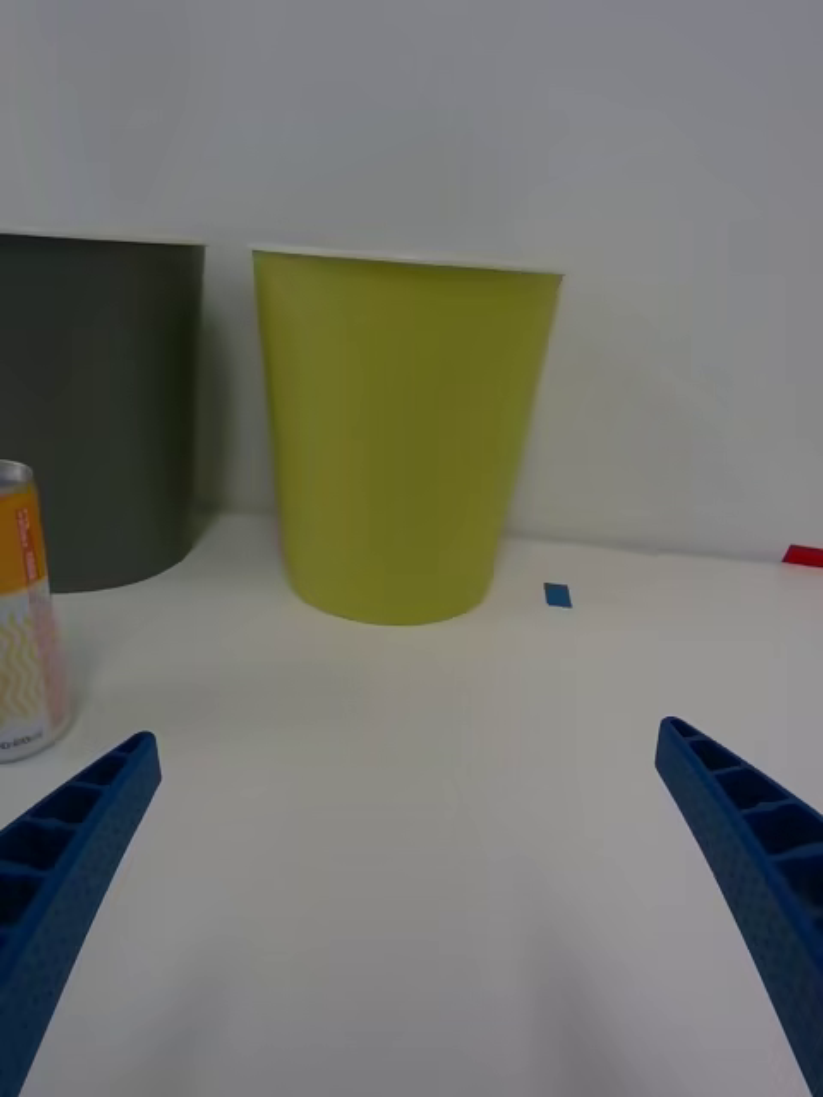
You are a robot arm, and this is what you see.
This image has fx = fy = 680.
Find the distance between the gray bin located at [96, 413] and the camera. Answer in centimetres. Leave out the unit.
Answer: 41.7
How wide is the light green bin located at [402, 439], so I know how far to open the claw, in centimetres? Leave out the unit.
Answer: 16.9
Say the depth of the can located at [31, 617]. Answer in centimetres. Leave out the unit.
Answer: 29.4
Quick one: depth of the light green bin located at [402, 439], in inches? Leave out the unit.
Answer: 15.6
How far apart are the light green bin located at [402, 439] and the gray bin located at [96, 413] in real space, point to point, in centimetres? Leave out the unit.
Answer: 19.3
